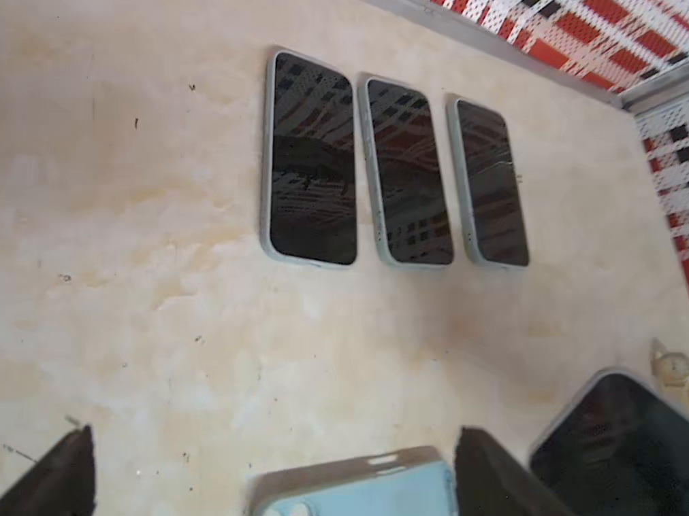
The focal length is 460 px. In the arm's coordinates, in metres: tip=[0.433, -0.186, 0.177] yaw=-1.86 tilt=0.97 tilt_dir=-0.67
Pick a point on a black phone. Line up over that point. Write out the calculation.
Black phone: at (482, 145)
Spot straight below the gripper: (114, 435)
Offset right in the picture: about 0.301 m
Offset up in the picture: about 0.220 m
Picture right, in the arm's axes = (cos(yaw), sin(yaw)) = (cos(-1.86), sin(-1.86)) = (-0.285, -0.958)
Picture up, in the arm's axes = (-sin(yaw), cos(yaw)) = (0.958, -0.285)
Move = offset right * picture right + offset up * picture up = 0.301 * (-0.285, -0.958) + 0.220 * (0.958, -0.285) = (0.125, -0.351) m
Goal = tip + move = (0.433, -0.186) + (0.125, -0.351) = (0.558, -0.537) m
Length of the move = sqrt(0.125^2 + (-0.351)^2) = 0.373 m
Already lined up (within 0.02 m)? 0.373 >= 0.02, so no
